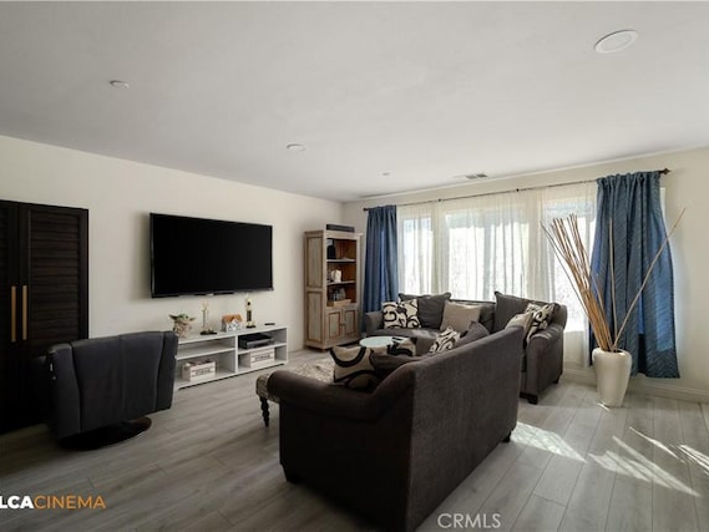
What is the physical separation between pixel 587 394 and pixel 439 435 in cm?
266

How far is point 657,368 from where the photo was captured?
341 cm

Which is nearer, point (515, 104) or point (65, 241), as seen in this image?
point (515, 104)

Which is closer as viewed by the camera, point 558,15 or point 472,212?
point 558,15

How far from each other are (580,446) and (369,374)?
6.00ft

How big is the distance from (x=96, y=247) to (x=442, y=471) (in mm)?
3591

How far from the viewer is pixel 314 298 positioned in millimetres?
5316

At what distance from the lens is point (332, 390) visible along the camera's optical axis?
1.84 metres

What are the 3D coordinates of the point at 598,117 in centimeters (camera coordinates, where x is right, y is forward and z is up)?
(183, 263, 111)

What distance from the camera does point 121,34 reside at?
1.67 metres

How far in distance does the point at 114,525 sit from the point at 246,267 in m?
3.03

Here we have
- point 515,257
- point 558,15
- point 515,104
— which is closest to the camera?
point 558,15

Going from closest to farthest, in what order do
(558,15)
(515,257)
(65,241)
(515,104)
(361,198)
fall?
1. (558,15)
2. (515,104)
3. (65,241)
4. (515,257)
5. (361,198)

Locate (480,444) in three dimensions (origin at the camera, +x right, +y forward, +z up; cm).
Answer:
(77, 215, -109)

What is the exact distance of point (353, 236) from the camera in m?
5.58

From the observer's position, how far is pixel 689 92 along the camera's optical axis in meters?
2.25

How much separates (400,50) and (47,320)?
10.8 ft

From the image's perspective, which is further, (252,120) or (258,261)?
(258,261)

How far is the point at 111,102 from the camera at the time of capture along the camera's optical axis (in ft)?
7.74

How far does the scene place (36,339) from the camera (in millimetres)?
2800

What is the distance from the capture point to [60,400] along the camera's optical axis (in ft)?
7.58

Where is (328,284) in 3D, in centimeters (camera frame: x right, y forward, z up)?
(-40, 538, -28)

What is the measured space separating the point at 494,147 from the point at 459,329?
6.87 ft
